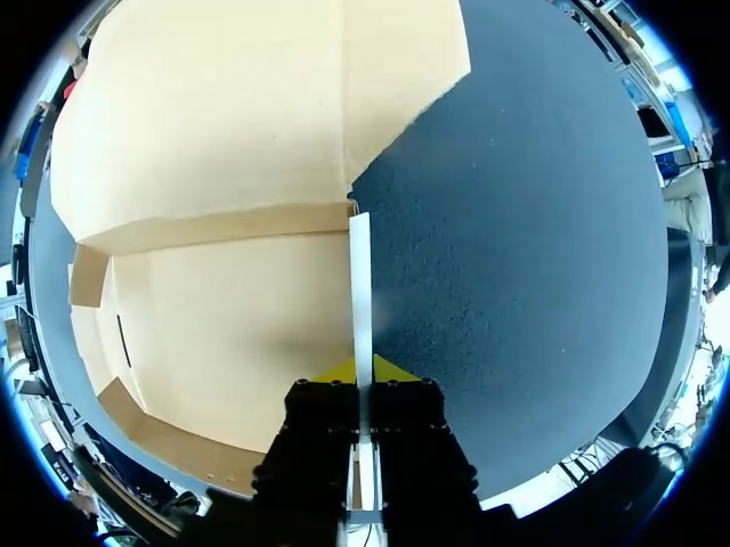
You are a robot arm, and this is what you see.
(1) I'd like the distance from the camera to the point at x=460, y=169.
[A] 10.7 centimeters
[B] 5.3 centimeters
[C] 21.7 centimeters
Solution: A
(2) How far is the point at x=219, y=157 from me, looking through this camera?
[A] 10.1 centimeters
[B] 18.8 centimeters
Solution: A
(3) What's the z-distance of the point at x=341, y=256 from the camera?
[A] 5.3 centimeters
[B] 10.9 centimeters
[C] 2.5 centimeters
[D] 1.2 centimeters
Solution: B
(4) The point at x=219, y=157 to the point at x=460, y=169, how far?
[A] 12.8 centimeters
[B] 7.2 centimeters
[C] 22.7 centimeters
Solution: A
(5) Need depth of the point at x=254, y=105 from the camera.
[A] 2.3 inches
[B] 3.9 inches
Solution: B
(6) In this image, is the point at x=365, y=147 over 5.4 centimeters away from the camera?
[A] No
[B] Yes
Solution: B
